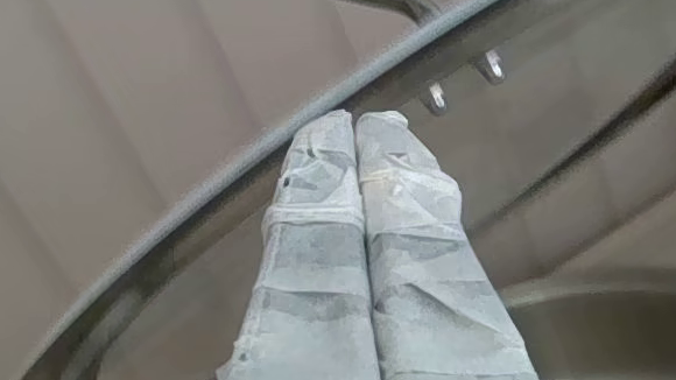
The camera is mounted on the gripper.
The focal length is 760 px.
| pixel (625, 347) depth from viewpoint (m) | 0.44 |
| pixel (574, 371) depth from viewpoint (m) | 0.46 |
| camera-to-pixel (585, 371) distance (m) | 0.45 |
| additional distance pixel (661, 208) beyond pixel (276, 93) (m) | 0.13 |
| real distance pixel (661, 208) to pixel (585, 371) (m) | 0.19 |
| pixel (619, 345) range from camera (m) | 0.44 |
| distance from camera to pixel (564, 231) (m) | 0.58 |
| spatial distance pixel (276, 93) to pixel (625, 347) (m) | 0.25 |
